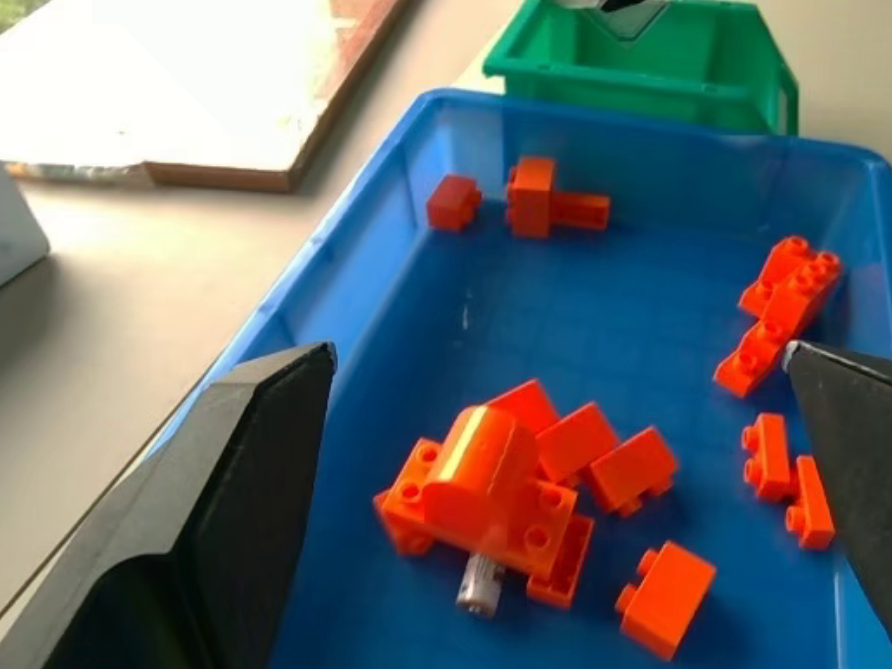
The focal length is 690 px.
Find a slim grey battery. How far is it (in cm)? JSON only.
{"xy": [477, 581], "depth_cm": 22.2}
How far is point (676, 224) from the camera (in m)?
0.363
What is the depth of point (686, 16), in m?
0.418
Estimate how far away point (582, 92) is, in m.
0.349
